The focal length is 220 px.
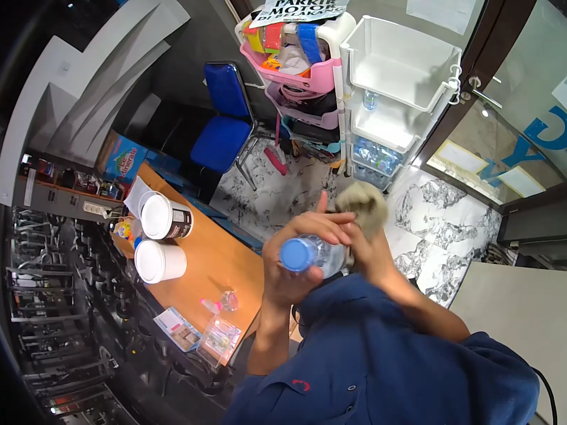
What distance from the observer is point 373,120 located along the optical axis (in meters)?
0.94

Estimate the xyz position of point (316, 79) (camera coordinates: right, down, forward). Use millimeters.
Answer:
(96, -438, 618)

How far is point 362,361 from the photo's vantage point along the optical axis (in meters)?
0.25

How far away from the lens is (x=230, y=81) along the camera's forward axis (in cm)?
126.4

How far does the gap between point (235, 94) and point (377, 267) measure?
1.46m

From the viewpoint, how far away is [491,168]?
1.30 metres

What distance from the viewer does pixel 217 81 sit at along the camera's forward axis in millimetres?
1323

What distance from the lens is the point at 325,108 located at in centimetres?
93.3

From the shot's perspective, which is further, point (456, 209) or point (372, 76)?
point (456, 209)

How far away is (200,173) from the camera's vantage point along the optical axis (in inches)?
81.44

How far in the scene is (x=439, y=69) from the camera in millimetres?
497

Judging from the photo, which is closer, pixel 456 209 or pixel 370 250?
pixel 370 250

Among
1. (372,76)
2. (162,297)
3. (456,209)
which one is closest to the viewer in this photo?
(372,76)

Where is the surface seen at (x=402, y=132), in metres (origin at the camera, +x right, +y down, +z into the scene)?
(0.560, -0.391, 0.893)

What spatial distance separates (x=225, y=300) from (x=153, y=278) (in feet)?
1.19

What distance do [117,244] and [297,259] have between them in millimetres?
1463

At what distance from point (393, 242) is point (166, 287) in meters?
1.58

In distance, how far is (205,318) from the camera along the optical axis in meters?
0.97

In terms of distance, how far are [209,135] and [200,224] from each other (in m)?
0.82

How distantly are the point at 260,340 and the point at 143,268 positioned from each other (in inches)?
33.51

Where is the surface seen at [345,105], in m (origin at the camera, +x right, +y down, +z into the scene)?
(0.230, -0.423, 0.757)

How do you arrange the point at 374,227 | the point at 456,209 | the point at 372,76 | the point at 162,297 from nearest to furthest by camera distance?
the point at 374,227
the point at 372,76
the point at 162,297
the point at 456,209

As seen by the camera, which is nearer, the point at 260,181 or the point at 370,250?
the point at 370,250
